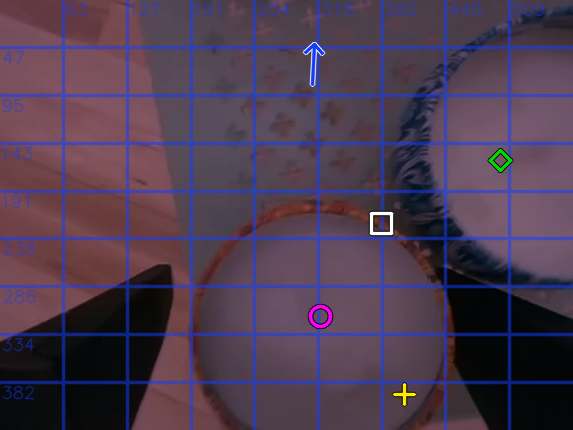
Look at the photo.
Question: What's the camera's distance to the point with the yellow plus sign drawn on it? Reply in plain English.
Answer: Maybe 0.102 m.

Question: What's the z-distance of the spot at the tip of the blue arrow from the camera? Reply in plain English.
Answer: The depth is 0.125 m.

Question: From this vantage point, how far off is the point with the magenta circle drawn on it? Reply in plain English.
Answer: About 0.106 m from the camera.

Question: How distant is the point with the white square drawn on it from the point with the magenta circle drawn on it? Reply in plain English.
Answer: It comes to 0.030 m.

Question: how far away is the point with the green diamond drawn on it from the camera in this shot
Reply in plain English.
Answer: The point with the green diamond drawn on it sits about 0.105 m away.

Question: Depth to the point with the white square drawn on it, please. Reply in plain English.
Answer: I'd estimate 0.102 m.

